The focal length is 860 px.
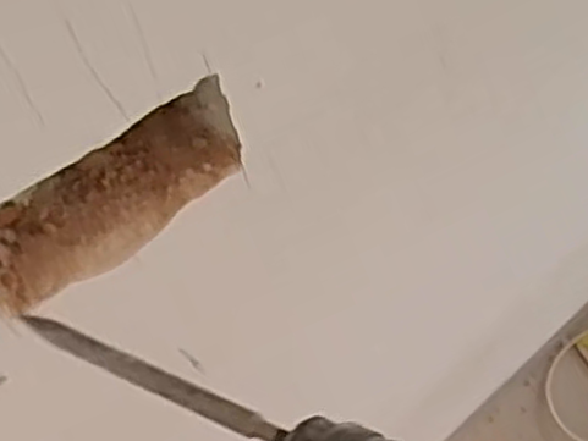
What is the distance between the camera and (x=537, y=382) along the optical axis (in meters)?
1.639

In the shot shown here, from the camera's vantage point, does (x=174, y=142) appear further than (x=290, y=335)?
No

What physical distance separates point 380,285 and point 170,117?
567mm

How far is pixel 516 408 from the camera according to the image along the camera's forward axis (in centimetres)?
161.3

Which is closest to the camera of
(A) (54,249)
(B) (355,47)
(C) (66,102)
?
(C) (66,102)

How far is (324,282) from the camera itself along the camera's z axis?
1.151m

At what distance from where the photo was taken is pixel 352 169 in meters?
1.114

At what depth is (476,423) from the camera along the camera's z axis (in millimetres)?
1559

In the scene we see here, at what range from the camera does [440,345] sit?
45.95 inches

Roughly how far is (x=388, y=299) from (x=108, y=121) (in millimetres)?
687

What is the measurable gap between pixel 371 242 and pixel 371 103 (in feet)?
0.599

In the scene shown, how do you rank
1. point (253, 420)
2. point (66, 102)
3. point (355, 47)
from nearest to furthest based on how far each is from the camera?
point (253, 420), point (66, 102), point (355, 47)

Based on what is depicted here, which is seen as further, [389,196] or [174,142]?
[389,196]

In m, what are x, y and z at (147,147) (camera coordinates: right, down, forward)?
(-0.098, -0.050, 0.636)

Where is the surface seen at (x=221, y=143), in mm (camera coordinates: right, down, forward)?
(-47, -52, 621)

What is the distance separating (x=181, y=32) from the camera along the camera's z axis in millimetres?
1101

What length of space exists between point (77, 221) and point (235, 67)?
523mm

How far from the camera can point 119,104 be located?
1.724 feet

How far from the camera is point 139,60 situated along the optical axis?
0.517 m

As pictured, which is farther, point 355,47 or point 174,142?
point 355,47

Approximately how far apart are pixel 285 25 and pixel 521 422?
0.921m

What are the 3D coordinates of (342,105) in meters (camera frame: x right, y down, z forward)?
(0.064, -0.144, 1.099)

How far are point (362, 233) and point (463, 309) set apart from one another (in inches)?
6.94
